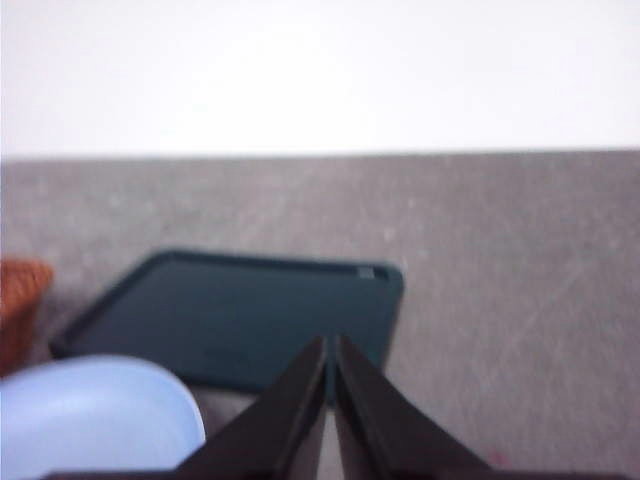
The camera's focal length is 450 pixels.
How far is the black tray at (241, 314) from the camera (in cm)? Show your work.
Actual size ≈ 26.6 cm
Opposite edges: (81, 313), (393, 333)
Size in pixels = √((393 - 81)² + (333 - 313)²) = 313 px
Depth = focal length × actual size / size in pixels = 450 × 26.6 / 313 = 38.2 cm
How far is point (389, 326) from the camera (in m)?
0.340
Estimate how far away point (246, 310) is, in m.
0.374
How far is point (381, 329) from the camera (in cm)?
33.6
